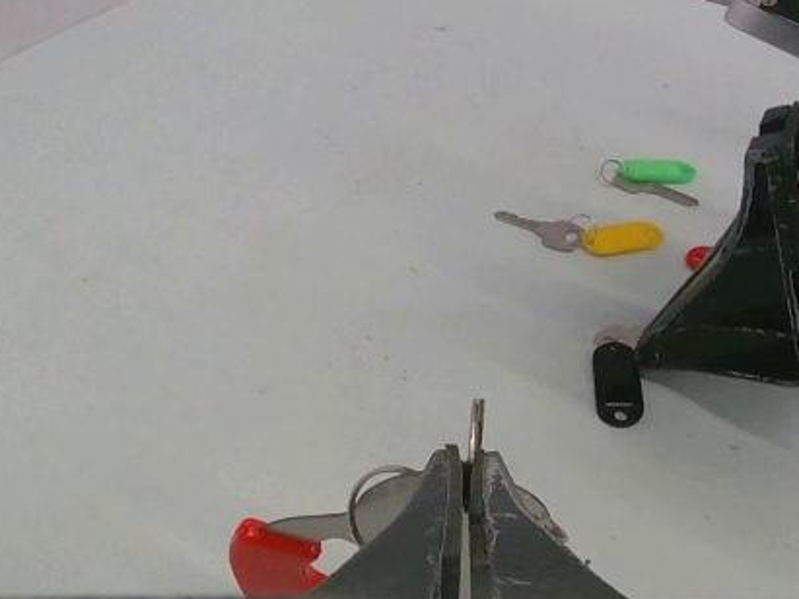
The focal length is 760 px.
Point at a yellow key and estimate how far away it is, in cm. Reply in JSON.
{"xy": [617, 238], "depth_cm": 43.1}
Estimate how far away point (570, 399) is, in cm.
36.0
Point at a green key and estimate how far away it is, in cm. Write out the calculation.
Pixel: (638, 170)
Endpoints: (617, 172), (694, 172)
Size in pixels = 694 - 617 = 77 px
Real size: about 5.0 cm
Distance from the camera = focal length * real size / size in pixels = 760 * 5.0 / 77 = 49.4 cm
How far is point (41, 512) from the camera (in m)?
0.313
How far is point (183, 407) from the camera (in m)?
0.350
